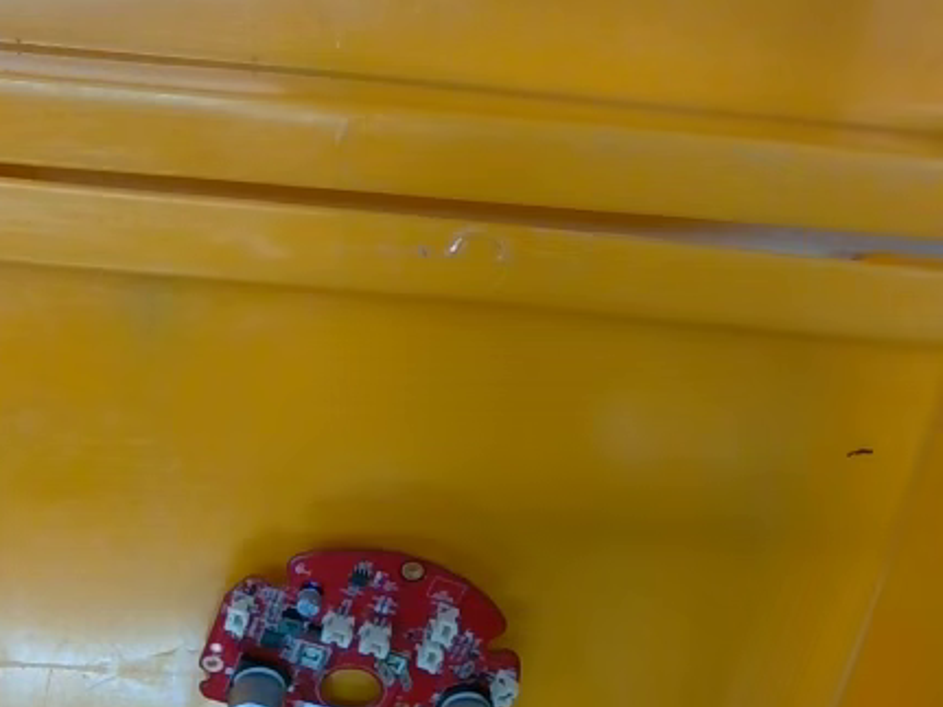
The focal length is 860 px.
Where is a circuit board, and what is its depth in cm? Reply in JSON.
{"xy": [408, 635], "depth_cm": 24.3}
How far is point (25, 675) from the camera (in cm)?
25.7
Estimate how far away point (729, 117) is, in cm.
21.1
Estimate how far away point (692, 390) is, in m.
0.236
